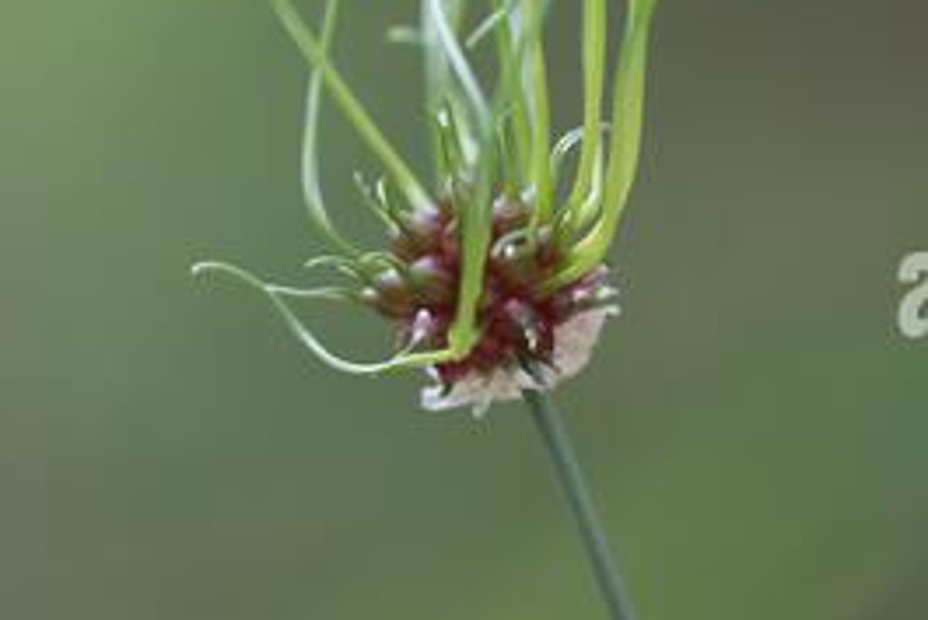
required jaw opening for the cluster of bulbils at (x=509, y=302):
0.7 inches
